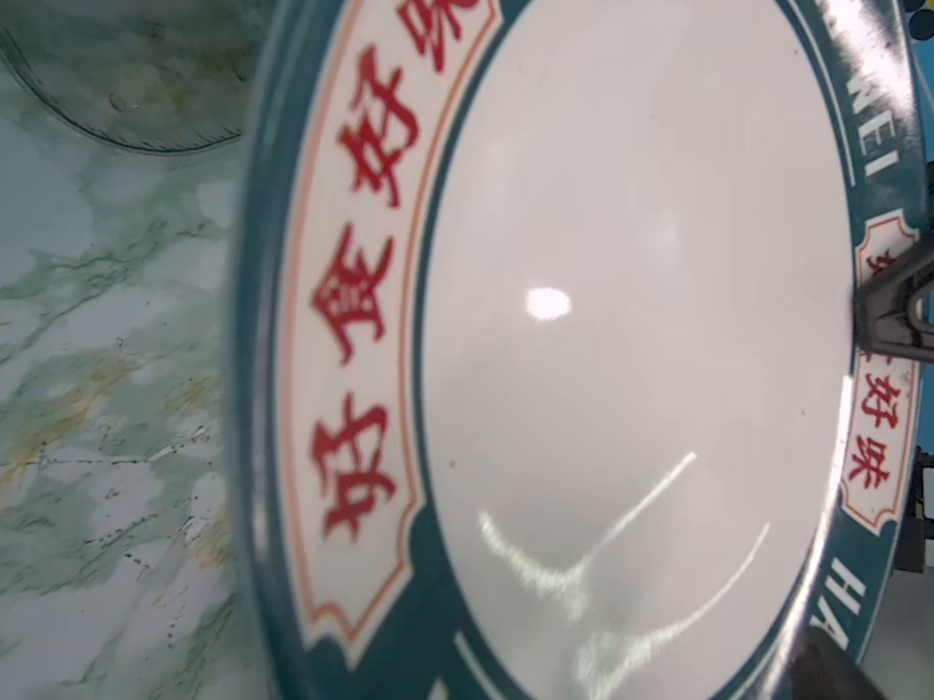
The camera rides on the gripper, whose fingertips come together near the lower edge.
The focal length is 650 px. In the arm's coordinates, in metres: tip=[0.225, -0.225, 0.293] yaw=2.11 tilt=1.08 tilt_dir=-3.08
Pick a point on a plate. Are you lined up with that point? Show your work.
Plate: pixel (576, 439)
Going straight down, the gripper lands at: (552, 661)
Error right in the picture ≈ 0.001 m
Error up in the picture ≈ 0.031 m
Picture right, in the arm's axes = (cos(yaw), sin(yaw)) = (cos(2.11), sin(2.11)) = (-0.513, 0.858)
Picture up, in the arm's axes = (-sin(yaw), cos(yaw)) = (-0.858, -0.513)
Move = error right × picture right + error up × picture up = 0.001 × (-0.513, 0.858) + 0.031 × (-0.858, -0.513) = (-0.027, -0.015) m
Target = tip + move = (0.225, -0.225) + (-0.027, -0.015) = (0.198, -0.240) m
Distance to move = √((-0.027)² + (-0.015)²) = 0.031 m
Lined up (within 0.02 m)? 0.031 ≥ 0.02, so no
